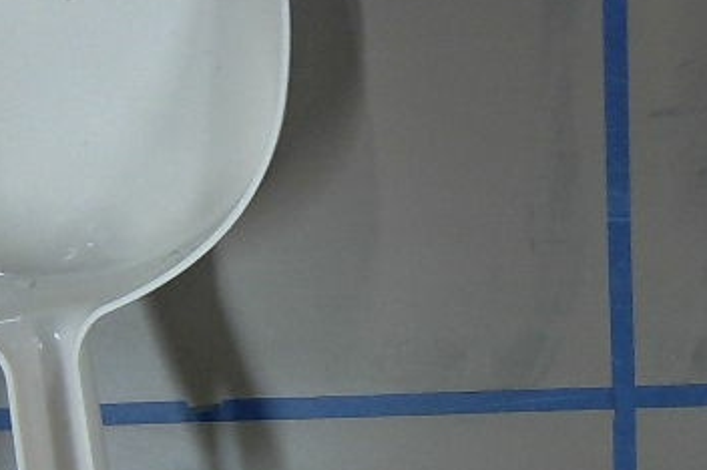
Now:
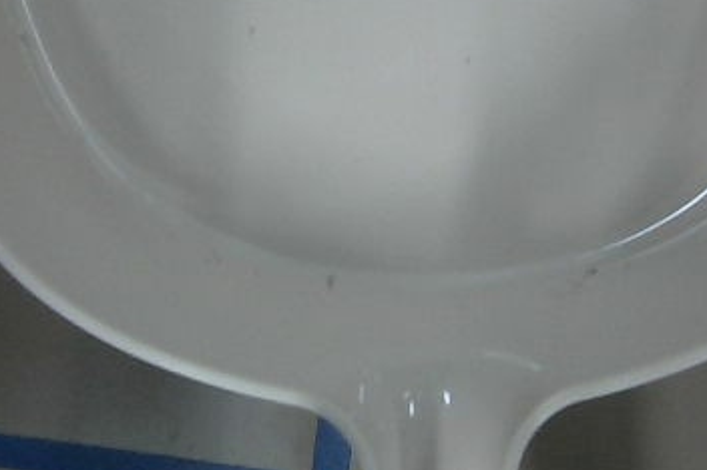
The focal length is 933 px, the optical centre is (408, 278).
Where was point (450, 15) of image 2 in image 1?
[72, 120]
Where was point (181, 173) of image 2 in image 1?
out of view
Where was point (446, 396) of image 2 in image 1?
[58, 329]
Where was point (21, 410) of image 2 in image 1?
out of view
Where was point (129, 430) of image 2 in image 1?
out of view
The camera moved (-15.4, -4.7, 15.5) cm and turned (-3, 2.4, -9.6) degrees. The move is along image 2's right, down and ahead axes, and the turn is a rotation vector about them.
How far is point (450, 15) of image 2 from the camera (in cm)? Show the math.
Match in image 1: (72, 120)
Lens distortion: small
Corrected for the turn = (72, 120) rotated by (3, -2.4, 9.6) degrees = (59, 8)
Parallax in x = 59 - 450 = -391 px
Pixels from centre = 59 - 408 = -349 px
Depth = (focal length * move right - pixels from centre * move ahead) / parallax = (933 * (-15.4) - (-349) * 15.5) / (-391) = (-14368.2 - (-5409.5)) / (-391) = -8958.7 / (-391) = 22.9 cm
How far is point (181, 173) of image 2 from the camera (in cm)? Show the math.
Match in image 1: out of view, so can't triangulate
Depth by eye ≈ 23.8 cm
